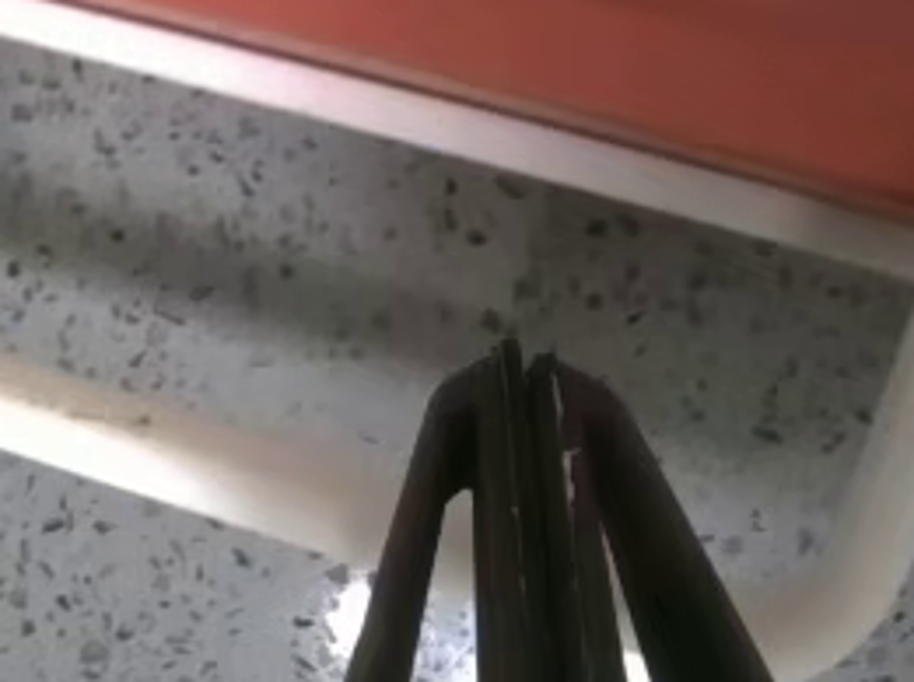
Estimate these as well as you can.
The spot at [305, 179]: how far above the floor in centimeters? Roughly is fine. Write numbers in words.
Zero centimetres
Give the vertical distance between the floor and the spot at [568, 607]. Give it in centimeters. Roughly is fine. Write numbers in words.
Nine centimetres
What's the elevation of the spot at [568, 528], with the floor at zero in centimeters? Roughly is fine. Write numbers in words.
Eight centimetres
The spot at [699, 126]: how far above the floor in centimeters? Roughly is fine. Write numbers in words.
Eight centimetres
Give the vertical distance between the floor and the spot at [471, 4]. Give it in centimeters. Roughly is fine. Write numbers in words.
Eight centimetres
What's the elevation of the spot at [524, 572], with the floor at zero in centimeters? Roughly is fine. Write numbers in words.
Eight centimetres
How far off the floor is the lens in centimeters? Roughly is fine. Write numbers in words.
Seventeen centimetres
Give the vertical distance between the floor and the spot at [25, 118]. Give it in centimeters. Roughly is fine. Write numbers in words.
Zero centimetres
